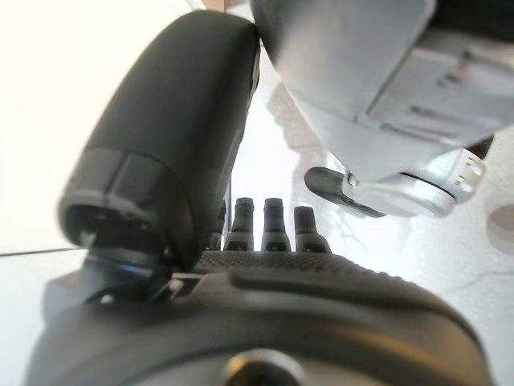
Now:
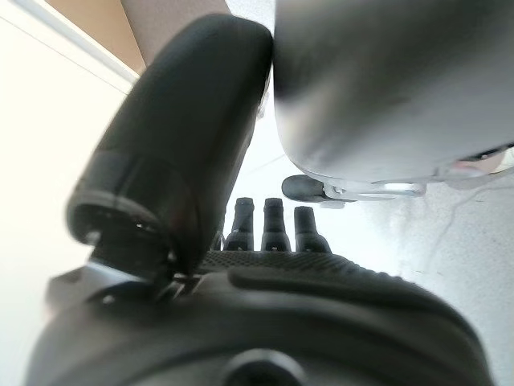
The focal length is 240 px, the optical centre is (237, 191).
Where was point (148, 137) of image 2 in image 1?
moved
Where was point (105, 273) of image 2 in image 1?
moved
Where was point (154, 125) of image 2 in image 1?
moved
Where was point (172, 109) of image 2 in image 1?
moved
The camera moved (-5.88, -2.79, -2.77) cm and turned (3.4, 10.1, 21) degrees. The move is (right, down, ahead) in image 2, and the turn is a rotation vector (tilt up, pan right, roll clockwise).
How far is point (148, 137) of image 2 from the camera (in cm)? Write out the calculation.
Same point in image 1: it moved, so can't triangulate
Depth ≈ 5.3 cm
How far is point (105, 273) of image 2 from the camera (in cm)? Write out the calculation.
Same point in image 1: it moved, so can't triangulate
Depth ≈ 5.5 cm
